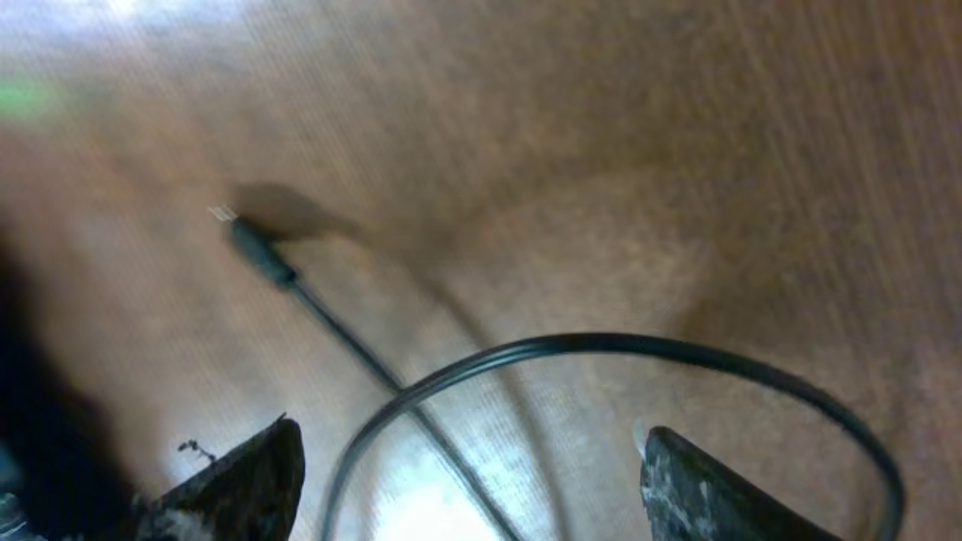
how much do we translate the arm in the plane at right angles to the fingers to target the small plug near column 251, row 241
In centimeters, please.
Left: 5.6 cm; up: 2.7 cm.
tcp to the small plug near column 251, row 241 along the approach axis, how far
In centimeters, please.
4.1 cm.
